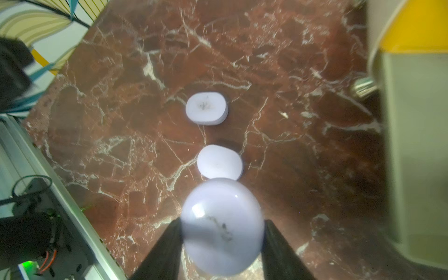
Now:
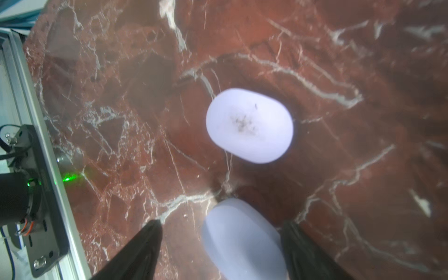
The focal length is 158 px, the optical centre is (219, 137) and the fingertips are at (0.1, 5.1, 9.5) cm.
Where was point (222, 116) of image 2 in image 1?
[193, 106]
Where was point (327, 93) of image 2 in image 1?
[238, 86]
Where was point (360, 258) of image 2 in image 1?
[273, 148]
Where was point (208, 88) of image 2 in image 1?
[182, 102]
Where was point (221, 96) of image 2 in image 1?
[190, 99]
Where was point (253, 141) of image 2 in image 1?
[210, 111]
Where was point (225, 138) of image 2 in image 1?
[197, 115]
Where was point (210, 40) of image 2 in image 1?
[178, 79]
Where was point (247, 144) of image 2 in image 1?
[208, 113]
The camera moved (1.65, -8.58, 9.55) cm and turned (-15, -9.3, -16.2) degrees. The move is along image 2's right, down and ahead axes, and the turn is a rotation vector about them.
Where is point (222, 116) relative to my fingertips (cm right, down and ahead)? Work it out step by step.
Match in image 1: (193, 106)
Lens distortion: small
With the camera's turn undone = (193, 106) rotated by (15, 9.3, 16.2) degrees = (234, 58)
Disparity in y = 58 − 116 = -58 px
Pixels from centre = 58 − 137 = -79 px
Depth = (focal length × move down − pixels from centre × move ahead) / disparity = (158 × (-8.58) − (-79) × 9.55) / (-58) = (-1355.64 − (-754.45)) / (-58) = -601.19 / (-58) = 10.4 cm
Right of the camera = (x − centre x) × depth / focal length = (222 − 219) × 10.4 / 158 = 0.2 cm
Down from the camera = (y − centre y) × depth / focal length = (116 − 137) × 10.4 / 158 = -1.4 cm
Offset = (right, down, depth) − fingertips = (0.2, -1.4, 10.4) − (0.1, 5.1, 9.5) = (0.1, -6.5, 0.9) cm
Between the fingers? no
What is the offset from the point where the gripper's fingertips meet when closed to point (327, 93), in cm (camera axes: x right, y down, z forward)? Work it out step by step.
Match in image 1: (238, 86)
Lens distortion: small, but non-square pixels can throw off triangulation
Depth ≈ 10.9 cm
Right of the camera = (x − centre x) × depth / focal length = (327 − 219) × 10.9 / 158 = 7.5 cm
Down from the camera = (y − centre y) × depth / focal length = (93 − 137) × 10.9 / 158 = -3.0 cm
Offset = (right, down, depth) − fingertips = (7.5, -3.0, 10.9) − (0.1, 5.1, 9.5) = (7.4, -8.1, 1.4) cm
Between the fingers? no
